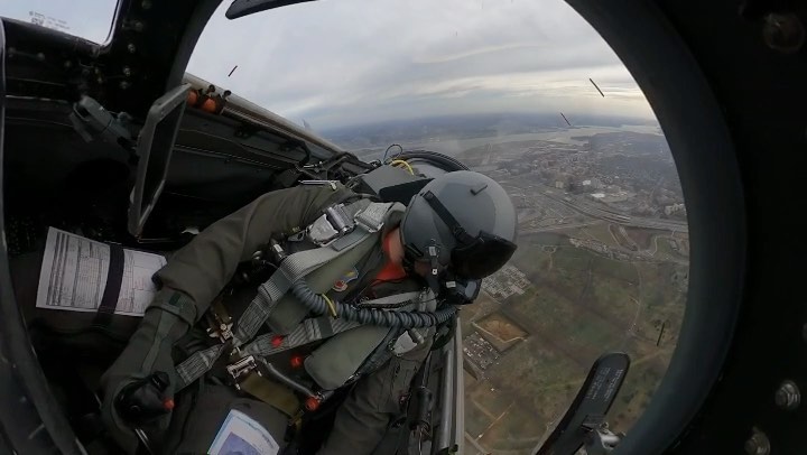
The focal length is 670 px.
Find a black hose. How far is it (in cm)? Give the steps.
Position in the image: (371, 313)
Opposite edges: (291, 293), (447, 319)
Size in the image = sqrt((447 - 291)^2 + (319 - 293)^2) = 158 px
Physical size: about 33.3 cm
Depth = focal length * physical size / size in the image = 670 * 33.3 / 158 = 141.2 cm
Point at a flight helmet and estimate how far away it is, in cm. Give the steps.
Position in the image: (458, 228)
Opposite edges: (404, 258), (509, 200)
Size in the image = sqrt((509 - 404)^2 + (258 - 200)^2) = 120 px
Physical size: about 25.5 cm
Depth = focal length * physical size / size in the image = 670 * 25.5 / 120 = 142.4 cm
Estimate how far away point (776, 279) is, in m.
0.653
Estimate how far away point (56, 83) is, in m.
1.182
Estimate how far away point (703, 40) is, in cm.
64.7
